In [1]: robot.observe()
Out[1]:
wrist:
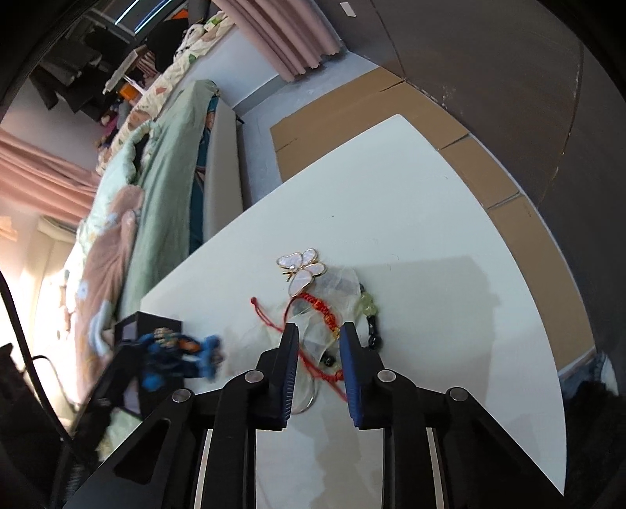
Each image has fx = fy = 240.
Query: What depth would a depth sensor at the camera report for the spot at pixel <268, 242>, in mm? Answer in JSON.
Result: {"result_mm": 201}
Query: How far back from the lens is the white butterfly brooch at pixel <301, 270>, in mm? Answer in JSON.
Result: {"result_mm": 166}
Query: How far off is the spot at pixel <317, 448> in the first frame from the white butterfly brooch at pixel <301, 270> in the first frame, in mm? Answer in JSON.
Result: {"result_mm": 125}
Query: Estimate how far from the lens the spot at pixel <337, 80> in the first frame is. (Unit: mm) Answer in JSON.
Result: {"result_mm": 963}
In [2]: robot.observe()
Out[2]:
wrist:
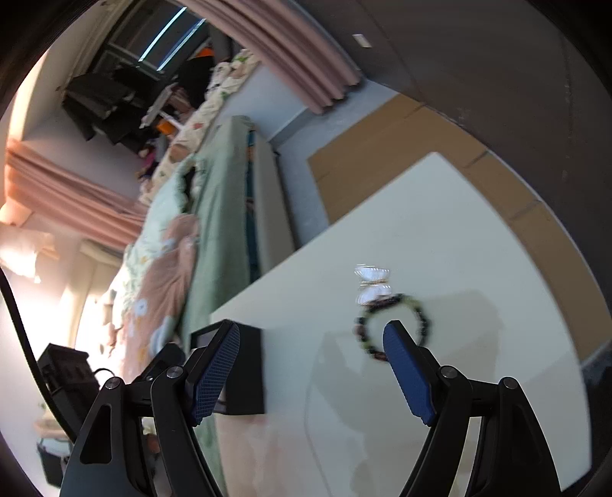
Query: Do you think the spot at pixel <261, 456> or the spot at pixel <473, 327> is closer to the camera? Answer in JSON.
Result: {"result": "spot at pixel <473, 327>"}
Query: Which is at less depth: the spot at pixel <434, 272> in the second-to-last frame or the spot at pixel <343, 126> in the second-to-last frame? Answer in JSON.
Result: {"result": "spot at pixel <434, 272> in the second-to-last frame"}
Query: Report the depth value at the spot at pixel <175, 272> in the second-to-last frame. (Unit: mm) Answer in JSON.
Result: {"result_mm": 274}
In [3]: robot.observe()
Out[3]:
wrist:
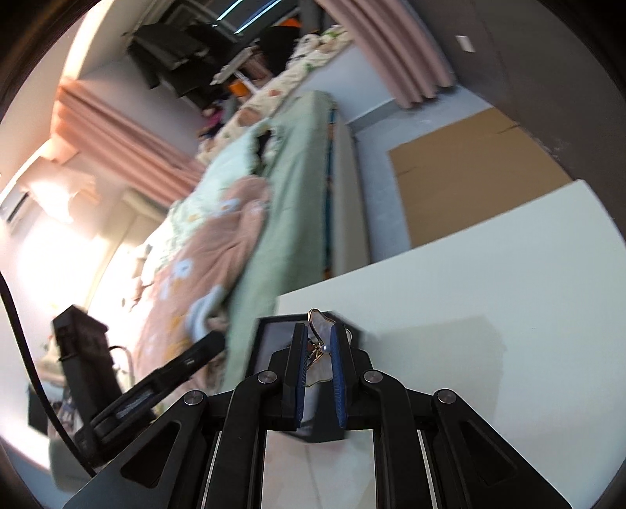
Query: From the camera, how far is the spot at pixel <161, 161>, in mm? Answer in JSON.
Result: {"result_mm": 1494}
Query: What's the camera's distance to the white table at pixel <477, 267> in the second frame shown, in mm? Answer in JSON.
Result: {"result_mm": 155}
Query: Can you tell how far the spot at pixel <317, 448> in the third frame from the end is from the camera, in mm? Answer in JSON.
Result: {"result_mm": 130}
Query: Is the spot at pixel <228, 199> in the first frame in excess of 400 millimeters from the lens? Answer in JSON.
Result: {"result": true}
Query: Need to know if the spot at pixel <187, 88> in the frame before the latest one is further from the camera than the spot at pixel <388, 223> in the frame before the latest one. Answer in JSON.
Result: {"result": true}
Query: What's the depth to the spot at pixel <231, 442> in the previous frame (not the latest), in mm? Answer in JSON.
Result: {"result_mm": 253}
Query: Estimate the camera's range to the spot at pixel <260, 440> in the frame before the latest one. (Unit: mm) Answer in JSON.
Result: {"result_mm": 227}
